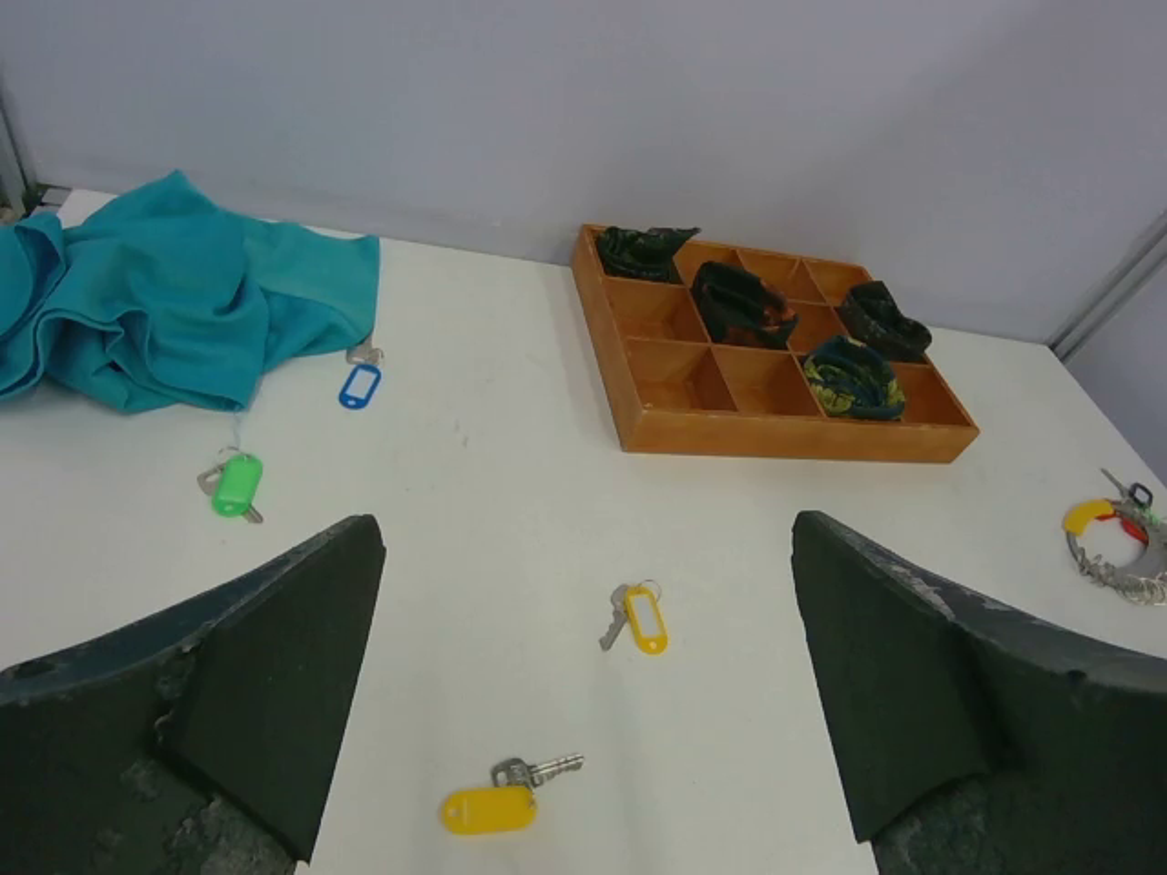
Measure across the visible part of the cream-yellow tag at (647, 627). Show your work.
Real span ~ 4.5 cm
Edges: (636, 587), (654, 652)
Span in pixels = sqrt((654 - 636)**2 + (652 - 587)**2) = 67 px
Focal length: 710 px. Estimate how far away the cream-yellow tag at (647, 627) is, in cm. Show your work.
Distance from the camera = focal length * real span / span in pixels = 710 * 4.5 / 67 = 47.7 cm
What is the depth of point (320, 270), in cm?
60.7
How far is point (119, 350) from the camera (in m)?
0.451
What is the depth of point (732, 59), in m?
0.626
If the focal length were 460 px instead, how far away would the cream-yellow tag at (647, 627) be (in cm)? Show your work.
Distance from the camera = focal length * real span / span in pixels = 460 * 4.5 / 67 = 30.9 cm
